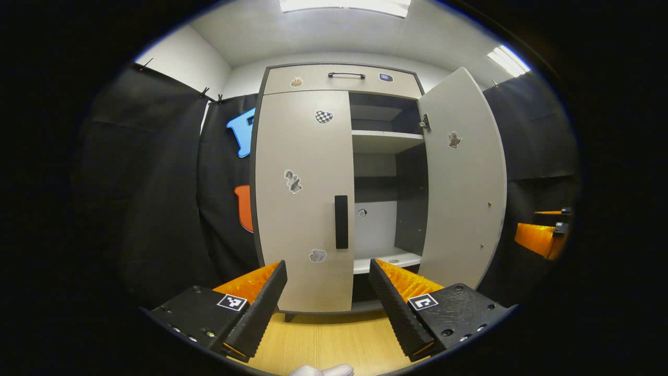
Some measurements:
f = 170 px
<question>What depth does the camera see the surface at 240,112 at?
Options: 1292 mm | 510 mm | 321 mm | 812 mm</question>
<answer>812 mm</answer>
<question>Report the depth value at the surface at 385,134.
Options: 210 mm | 419 mm</question>
<answer>419 mm</answer>
<question>Quick sanity check: the surface at 342,224 more than 170 mm out from the camera?
Options: Yes | No</question>
<answer>Yes</answer>
<question>What distance separates the surface at 336,184 from the camera?
Options: 2604 mm | 739 mm | 394 mm | 1387 mm</question>
<answer>394 mm</answer>
